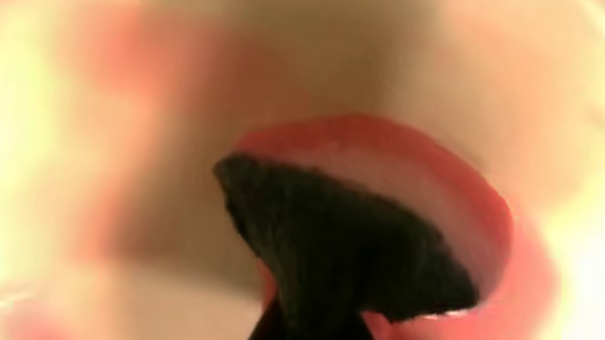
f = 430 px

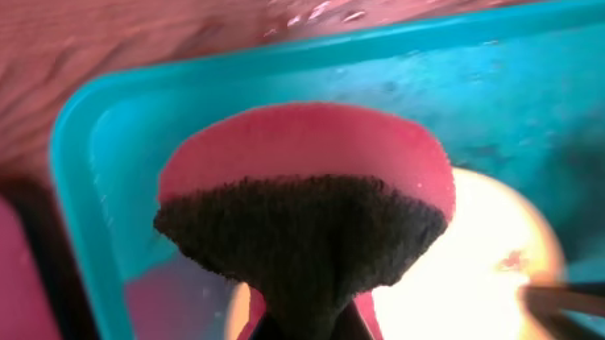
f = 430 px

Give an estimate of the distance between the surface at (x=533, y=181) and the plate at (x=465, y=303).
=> The direct distance between the surface at (x=533, y=181) and the plate at (x=465, y=303) works out to 87 mm.
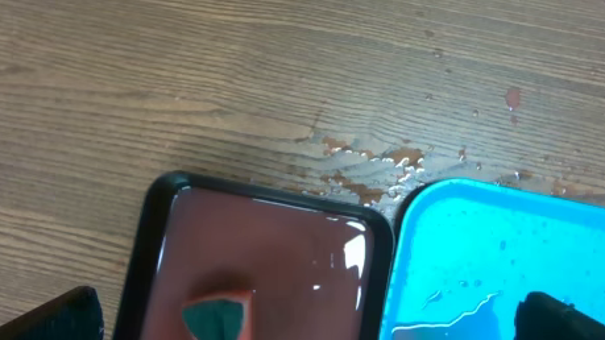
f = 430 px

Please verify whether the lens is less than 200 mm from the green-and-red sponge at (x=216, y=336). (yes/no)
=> no
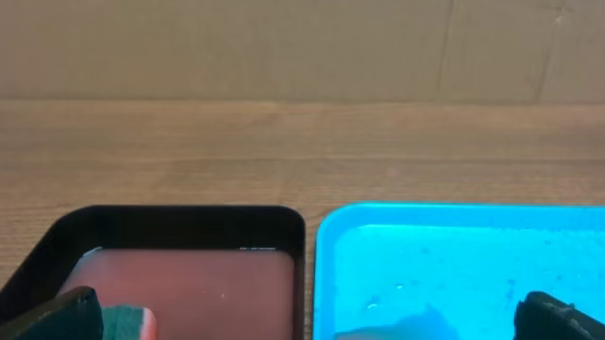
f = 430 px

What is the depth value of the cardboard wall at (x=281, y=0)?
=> The camera depth at the cardboard wall at (x=281, y=0) is 558 mm.
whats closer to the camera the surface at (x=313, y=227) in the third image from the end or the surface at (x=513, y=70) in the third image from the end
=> In the comparison between the surface at (x=313, y=227) in the third image from the end and the surface at (x=513, y=70) in the third image from the end, the closer to the camera is the surface at (x=313, y=227) in the third image from the end.
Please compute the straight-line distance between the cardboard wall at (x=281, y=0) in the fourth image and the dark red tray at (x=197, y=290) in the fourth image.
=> The distance from the cardboard wall at (x=281, y=0) in the fourth image to the dark red tray at (x=197, y=290) in the fourth image is 399 mm.
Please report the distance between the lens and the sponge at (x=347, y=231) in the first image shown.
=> By my estimate, the sponge at (x=347, y=231) in the first image shown is 88 mm from the camera.
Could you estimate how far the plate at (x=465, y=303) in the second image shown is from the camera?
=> The camera is separated from the plate at (x=465, y=303) in the second image shown by 270 mm.
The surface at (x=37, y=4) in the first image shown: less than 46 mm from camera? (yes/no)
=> no
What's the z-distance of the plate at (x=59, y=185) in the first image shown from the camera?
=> Measured from the camera, the plate at (x=59, y=185) in the first image shown is 94 mm away.
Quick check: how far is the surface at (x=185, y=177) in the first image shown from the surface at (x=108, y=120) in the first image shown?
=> The real-world distance between the surface at (x=185, y=177) in the first image shown and the surface at (x=108, y=120) in the first image shown is approximately 19 mm.
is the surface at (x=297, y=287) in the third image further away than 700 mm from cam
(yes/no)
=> no
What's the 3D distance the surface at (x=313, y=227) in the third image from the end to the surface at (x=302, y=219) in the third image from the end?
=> A straight line from the surface at (x=313, y=227) in the third image from the end to the surface at (x=302, y=219) in the third image from the end would be 2 mm long.
